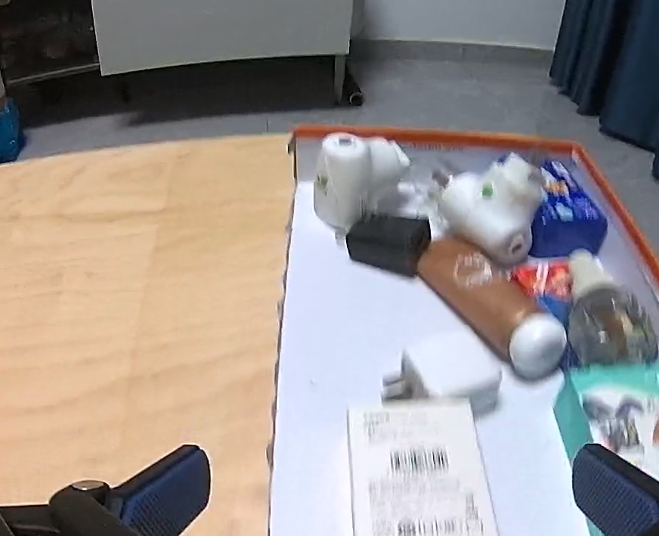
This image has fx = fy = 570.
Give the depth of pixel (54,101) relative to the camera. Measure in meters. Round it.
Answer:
1.53 meters
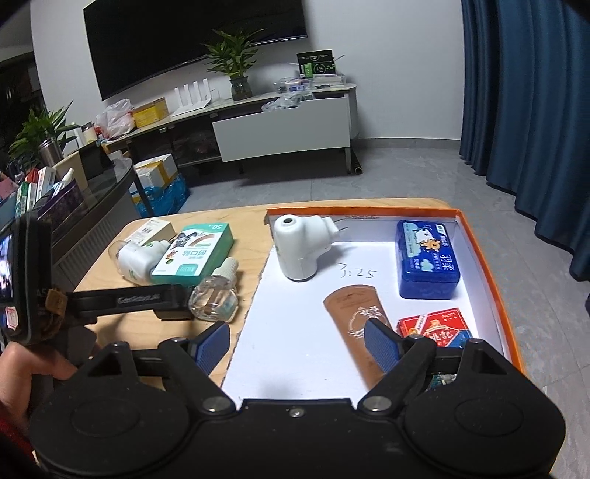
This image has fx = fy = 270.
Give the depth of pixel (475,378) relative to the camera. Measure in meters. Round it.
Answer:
0.06 meters
